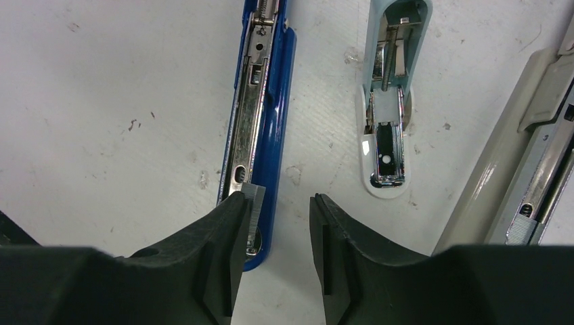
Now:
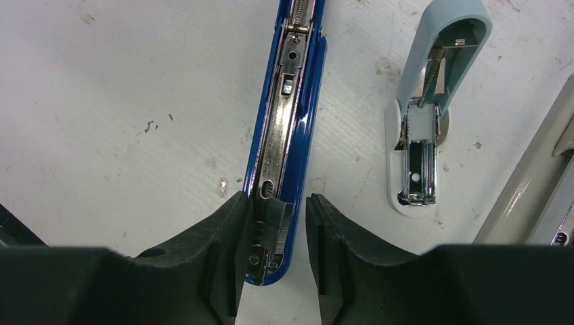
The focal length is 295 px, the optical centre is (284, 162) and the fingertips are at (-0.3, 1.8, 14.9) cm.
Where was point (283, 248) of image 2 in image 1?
[256, 230]
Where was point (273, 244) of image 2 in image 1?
[247, 227]
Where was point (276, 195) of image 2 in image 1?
[248, 179]
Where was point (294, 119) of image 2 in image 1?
[264, 107]
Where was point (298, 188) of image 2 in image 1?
[274, 175]
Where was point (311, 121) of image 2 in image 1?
[283, 110]
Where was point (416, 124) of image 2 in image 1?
[381, 106]
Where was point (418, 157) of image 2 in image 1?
[389, 141]
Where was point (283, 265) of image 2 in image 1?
[261, 251]
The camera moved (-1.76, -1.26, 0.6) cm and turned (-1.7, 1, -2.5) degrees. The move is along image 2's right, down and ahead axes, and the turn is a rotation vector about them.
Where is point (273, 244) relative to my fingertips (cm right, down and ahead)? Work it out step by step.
In image 1: (247, 227)
Lens distortion: small
Corrected for the turn = (247, 227) rotated by (1.7, -1, 2.5) degrees = (239, 216)
Shift in x = 239 - 273 = -34 px
Pixels from centre = 239 - 284 = -45 px
Depth = (focal length · move right - pixels from centre · move ahead) / shift = (295 · (-1.76) - (-45) · 0.6) / (-34) = (-519.2 - (-27)) / (-34) = -492.2 / (-34) = 14.5 cm
Right of the camera = (x - centre x) · depth / focal length = (273 - 284) · 14.5 / 295 = -0.5 cm
Down from the camera = (y - centre y) · depth / focal length = (244 - 162) · 14.5 / 295 = 4.0 cm
Offset = (right, down, depth) - fingertips = (-0.5, 4.0, 14.5) - (-0.3, 1.8, 14.9) = (-0.2, 2.2, -0.4) cm
Would closing now pinch that exact spot? maybe
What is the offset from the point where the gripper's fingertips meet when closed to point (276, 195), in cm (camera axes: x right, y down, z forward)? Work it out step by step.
In image 1: (248, 179)
Lens distortion: small
Corrected for the turn = (248, 179) rotated by (1.7, -1, 2.5) degrees = (242, 169)
Shift in x = 242 - 276 = -34 px
Pixels from centre = 242 - 284 = -42 px
Depth = (focal length · move right - pixels from centre · move ahead) / shift = (295 · (-1.76) - (-42) · 0.6) / (-34) = (-519.2 - (-25.2)) / (-34) = -494 / (-34) = 14.5 cm
Right of the camera = (x - centre x) · depth / focal length = (276 - 284) · 14.5 / 295 = -0.4 cm
Down from the camera = (y - centre y) · depth / focal length = (195 - 162) · 14.5 / 295 = 1.6 cm
Offset = (right, down, depth) - fingertips = (-0.4, 1.6, 14.5) - (-0.3, 1.8, 14.9) = (-0.1, -0.2, -0.4) cm
Would closing now pinch that exact spot? yes
